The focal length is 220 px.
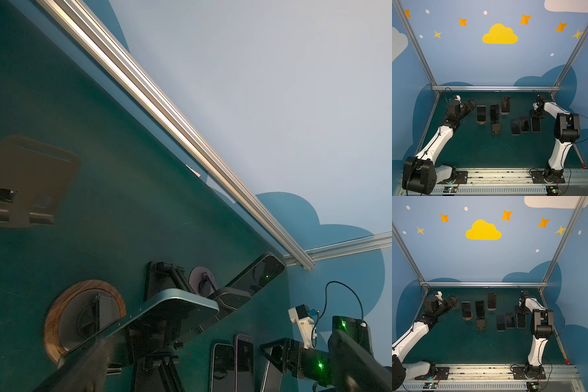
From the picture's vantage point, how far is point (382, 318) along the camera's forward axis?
1.889 feet

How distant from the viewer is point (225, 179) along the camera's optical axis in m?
0.50

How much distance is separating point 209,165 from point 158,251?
7.73 inches

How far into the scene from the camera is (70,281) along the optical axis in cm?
27.4

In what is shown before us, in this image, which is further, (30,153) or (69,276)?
(69,276)

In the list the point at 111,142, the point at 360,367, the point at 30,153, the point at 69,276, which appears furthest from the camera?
the point at 111,142

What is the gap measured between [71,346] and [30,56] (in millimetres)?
350

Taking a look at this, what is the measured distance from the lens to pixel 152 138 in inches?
18.29

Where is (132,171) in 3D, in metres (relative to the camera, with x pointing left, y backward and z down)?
(0.107, -0.398, -0.037)

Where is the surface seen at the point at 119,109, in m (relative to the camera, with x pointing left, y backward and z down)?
(0.134, -0.424, -0.142)

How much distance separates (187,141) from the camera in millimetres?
427

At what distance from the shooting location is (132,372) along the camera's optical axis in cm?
28.2

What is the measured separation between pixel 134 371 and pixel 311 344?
15.32 inches

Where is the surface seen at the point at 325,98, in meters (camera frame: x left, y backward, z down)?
(-0.226, -0.371, -0.156)

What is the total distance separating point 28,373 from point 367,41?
553 mm

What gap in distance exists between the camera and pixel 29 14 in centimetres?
34.9

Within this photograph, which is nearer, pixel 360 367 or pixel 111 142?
pixel 360 367

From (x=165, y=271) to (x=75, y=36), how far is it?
0.32 m

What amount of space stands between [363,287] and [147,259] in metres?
0.71

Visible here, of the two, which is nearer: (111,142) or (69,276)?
(69,276)

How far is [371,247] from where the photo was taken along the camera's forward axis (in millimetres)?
668

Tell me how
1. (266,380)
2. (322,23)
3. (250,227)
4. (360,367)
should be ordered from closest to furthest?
(360,367)
(322,23)
(266,380)
(250,227)

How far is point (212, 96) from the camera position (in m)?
0.40
